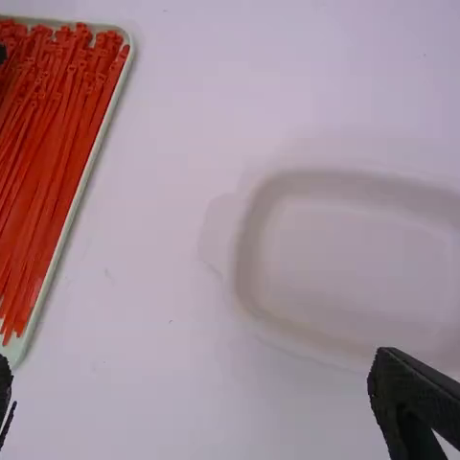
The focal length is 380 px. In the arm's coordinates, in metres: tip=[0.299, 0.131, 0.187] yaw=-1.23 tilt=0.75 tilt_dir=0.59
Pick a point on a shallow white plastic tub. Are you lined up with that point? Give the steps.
Shallow white plastic tub: at (360, 183)
Going straight down, the gripper lands at: (253, 349)
Offset right in the image ≈ 0.092 m
Offset up in the image ≈ 0.125 m
Image right, in the arm's axes = (cos(yaw), sin(yaw)) = (cos(-1.23), sin(-1.23)) = (0.334, -0.942)
Image up, in the arm's axes = (-sin(yaw), cos(yaw)) = (0.942, 0.334)
Move = offset right × image right + offset up × image up = 0.092 × (0.334, -0.942) + 0.125 × (0.942, 0.334) = (0.148, -0.045) m
New position = tip + move = (0.299, 0.131) + (0.148, -0.045) = (0.447, 0.086) m
Distance to move = √(0.148² + (-0.045)²) = 0.155 m
Lined up (within 0.02 m)? 0.155 ≥ 0.02, so no
